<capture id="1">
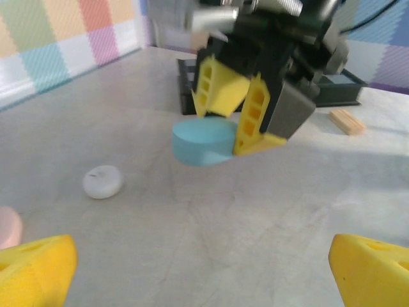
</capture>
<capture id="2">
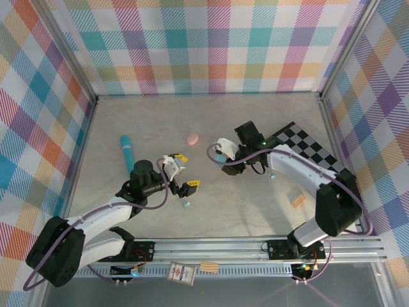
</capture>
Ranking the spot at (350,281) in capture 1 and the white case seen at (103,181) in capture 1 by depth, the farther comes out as the white case seen at (103,181) in capture 1.
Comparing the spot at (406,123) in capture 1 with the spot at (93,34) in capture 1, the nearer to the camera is the spot at (406,123) in capture 1.
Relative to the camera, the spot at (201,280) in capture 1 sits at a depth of 23.6 cm.
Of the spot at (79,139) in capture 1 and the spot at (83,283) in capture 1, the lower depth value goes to the spot at (83,283) in capture 1.
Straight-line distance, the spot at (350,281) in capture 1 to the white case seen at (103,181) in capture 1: 28.1 cm.
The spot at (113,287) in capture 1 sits 23.0 cm from the camera.
